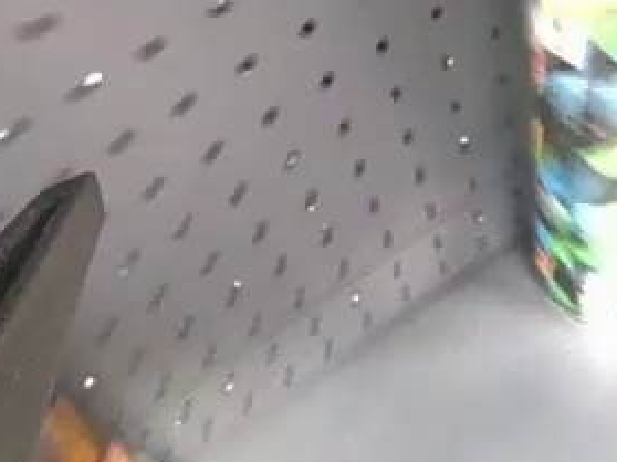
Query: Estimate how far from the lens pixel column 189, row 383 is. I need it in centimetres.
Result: 34.3
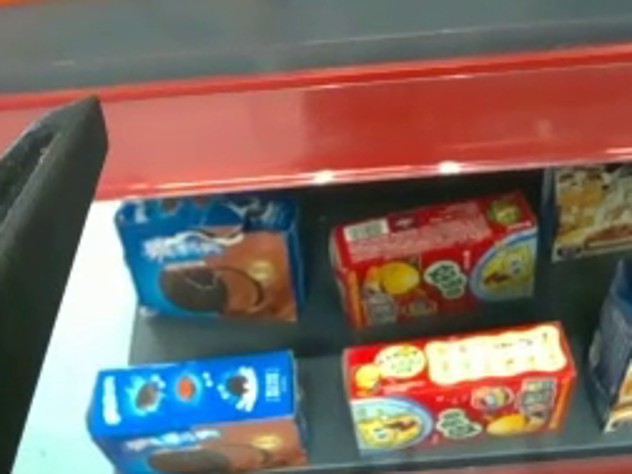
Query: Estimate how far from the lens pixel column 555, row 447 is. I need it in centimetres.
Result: 41.6
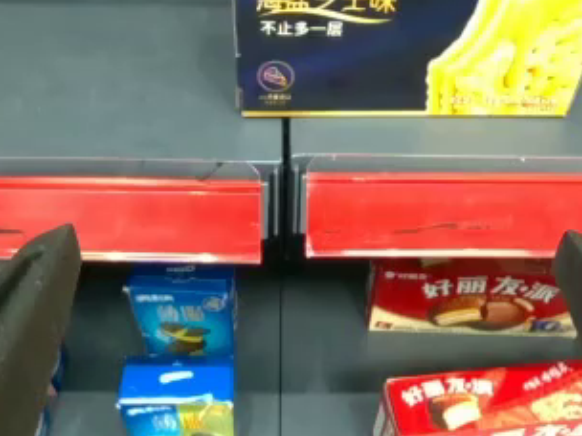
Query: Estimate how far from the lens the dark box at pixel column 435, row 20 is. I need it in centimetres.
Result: 25.9
